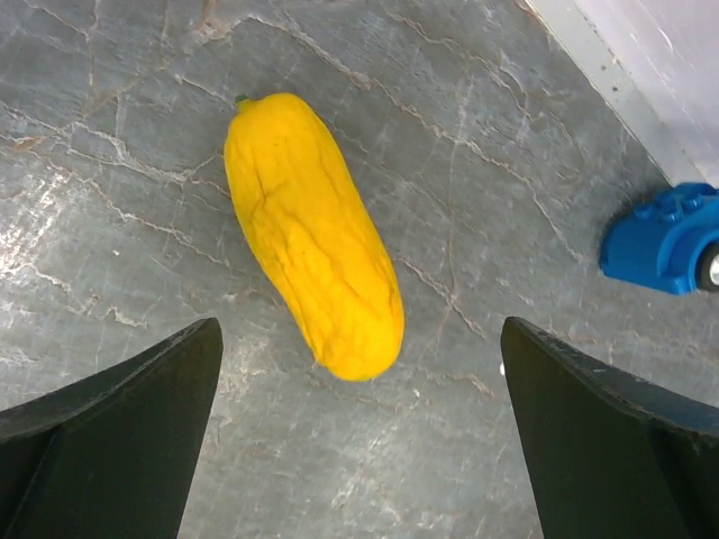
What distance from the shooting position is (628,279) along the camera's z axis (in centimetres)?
26.3

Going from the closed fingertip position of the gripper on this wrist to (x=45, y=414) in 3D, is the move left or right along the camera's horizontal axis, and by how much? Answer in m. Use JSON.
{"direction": "left", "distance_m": 0.052}

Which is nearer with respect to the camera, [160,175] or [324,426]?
[160,175]

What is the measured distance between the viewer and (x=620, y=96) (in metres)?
0.263

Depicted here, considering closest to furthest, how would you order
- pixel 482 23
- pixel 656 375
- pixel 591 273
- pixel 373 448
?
pixel 482 23
pixel 373 448
pixel 591 273
pixel 656 375

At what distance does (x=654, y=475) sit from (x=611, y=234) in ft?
0.752

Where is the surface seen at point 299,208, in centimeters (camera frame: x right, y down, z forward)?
(-2.1, -2.2, 17.2)

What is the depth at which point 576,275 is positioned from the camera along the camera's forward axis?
0.911 ft

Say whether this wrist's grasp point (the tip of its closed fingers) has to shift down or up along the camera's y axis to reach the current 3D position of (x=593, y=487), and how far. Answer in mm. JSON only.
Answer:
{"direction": "down", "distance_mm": 23}

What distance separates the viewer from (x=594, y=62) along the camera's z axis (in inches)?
9.96

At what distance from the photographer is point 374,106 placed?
0.721 ft

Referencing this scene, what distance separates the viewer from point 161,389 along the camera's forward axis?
0.349 feet

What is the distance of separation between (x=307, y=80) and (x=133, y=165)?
8.0cm

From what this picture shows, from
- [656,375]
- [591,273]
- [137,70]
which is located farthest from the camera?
[656,375]

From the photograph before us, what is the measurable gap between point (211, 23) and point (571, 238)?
210mm

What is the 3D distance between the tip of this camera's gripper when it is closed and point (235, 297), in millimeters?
87

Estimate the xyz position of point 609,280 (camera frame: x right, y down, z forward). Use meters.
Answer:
(0.149, 0.006, 0.287)

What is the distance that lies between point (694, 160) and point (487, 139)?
5.76 inches

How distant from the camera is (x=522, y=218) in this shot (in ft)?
0.845

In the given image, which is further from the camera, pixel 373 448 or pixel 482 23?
pixel 373 448

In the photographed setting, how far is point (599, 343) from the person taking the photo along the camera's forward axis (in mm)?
294

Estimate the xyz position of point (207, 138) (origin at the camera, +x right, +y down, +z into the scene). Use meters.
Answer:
(-0.062, -0.053, 0.199)

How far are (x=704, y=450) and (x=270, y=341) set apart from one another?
186 mm

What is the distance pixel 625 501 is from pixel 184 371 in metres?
0.097

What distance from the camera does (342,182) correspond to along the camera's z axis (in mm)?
180

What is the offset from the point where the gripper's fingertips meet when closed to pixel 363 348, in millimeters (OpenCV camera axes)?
(1, 13, 46)

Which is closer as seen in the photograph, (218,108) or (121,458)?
(121,458)
